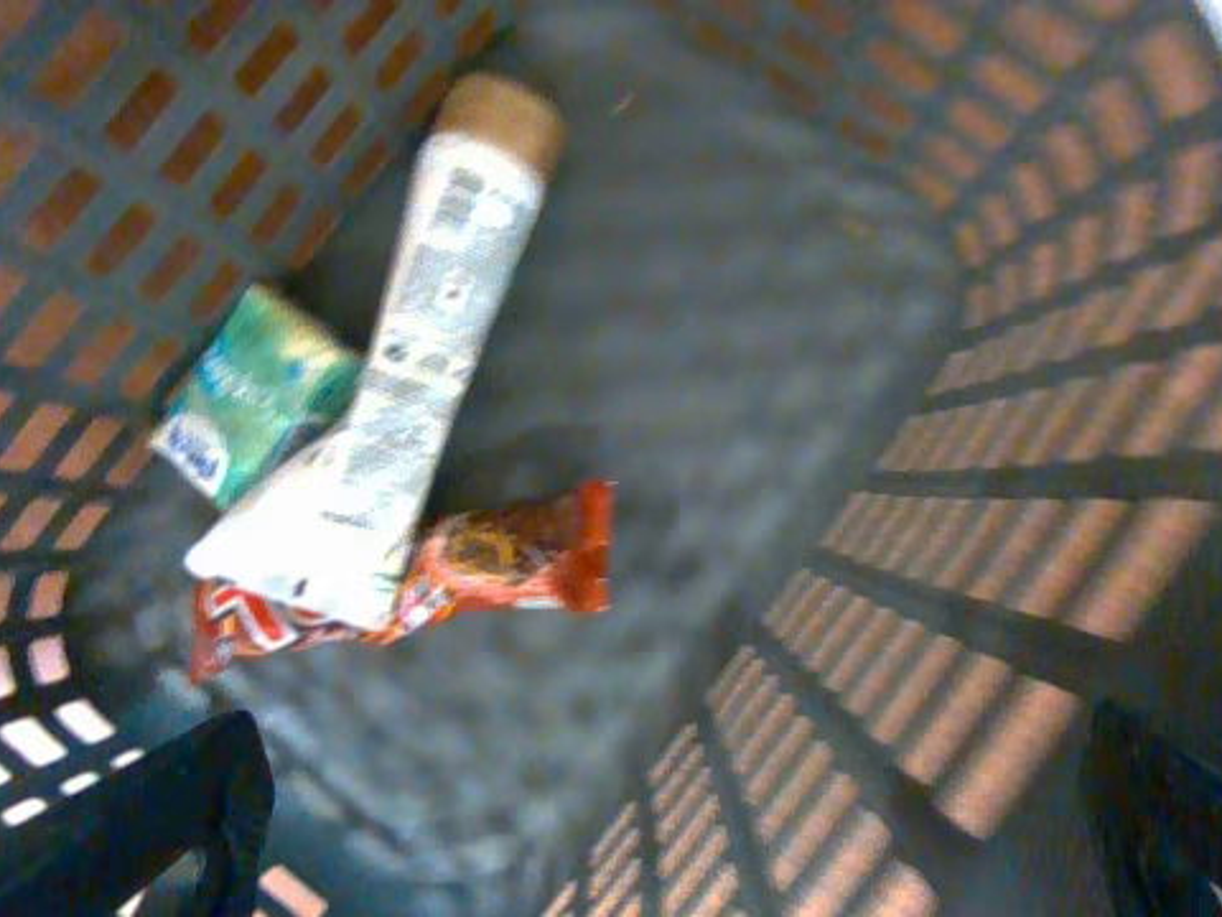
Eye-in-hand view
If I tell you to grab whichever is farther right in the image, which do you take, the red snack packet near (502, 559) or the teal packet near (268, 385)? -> the red snack packet
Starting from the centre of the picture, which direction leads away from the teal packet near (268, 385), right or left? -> right
